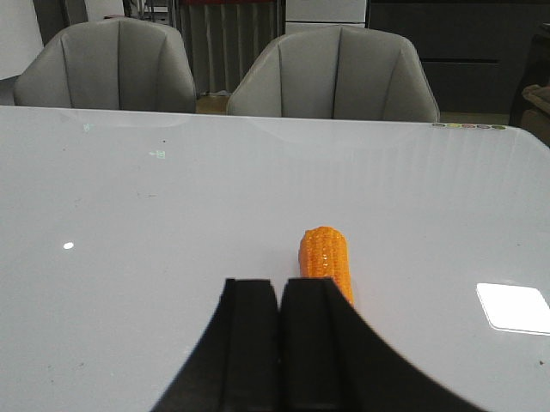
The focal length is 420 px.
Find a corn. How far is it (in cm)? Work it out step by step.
Pixel: (327, 260)
Edges: (300, 270), (349, 265)
Apparent size = √((349 - 300)² + (270 - 265)²) = 49 px
Physical size ≈ 4.4 cm
Distance = focal length · physical size / apparent size = 420 · 4.4 / 49 = 37.7 cm
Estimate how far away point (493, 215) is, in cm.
52.7
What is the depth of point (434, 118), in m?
0.907
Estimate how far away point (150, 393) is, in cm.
30.0
